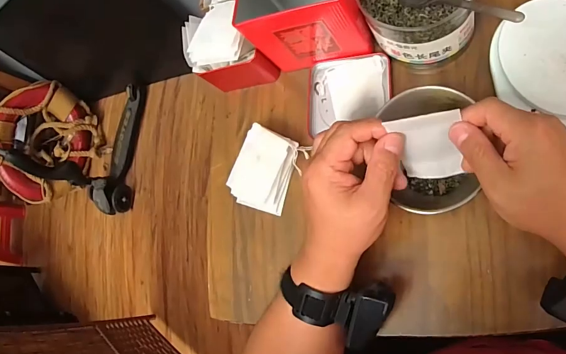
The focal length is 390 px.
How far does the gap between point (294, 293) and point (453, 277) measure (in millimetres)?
156

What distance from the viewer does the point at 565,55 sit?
0.951 feet

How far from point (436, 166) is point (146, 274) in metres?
1.418

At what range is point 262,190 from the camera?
0.428 m

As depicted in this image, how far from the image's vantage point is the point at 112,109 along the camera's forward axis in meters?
1.774

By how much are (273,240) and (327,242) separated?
14.0cm

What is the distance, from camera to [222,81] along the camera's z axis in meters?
0.504

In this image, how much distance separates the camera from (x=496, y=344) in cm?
41.8

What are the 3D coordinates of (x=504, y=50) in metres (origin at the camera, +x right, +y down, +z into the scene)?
(0.213, -0.127, 0.320)

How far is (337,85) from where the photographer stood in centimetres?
42.8

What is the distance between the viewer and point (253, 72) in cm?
47.6

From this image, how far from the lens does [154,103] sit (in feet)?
5.283

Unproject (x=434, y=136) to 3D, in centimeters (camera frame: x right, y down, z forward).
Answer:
(11.9, -3.3, 29.0)

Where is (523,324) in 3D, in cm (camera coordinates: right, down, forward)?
(22.4, 15.0, 30.3)

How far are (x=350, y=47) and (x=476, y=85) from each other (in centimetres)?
14.5

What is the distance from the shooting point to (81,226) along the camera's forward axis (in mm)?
1720
